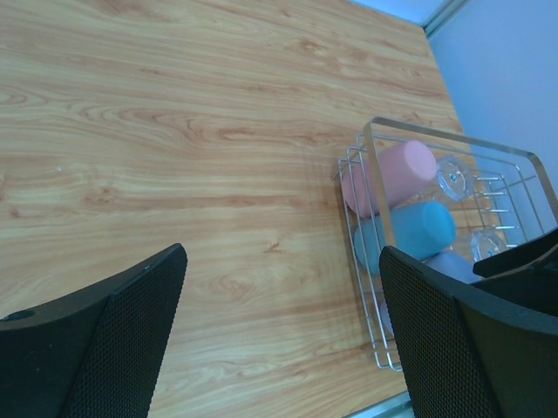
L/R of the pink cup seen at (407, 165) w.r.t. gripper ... right
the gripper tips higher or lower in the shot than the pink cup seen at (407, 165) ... lower
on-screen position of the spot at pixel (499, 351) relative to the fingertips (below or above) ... below
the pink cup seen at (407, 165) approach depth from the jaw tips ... 209 mm
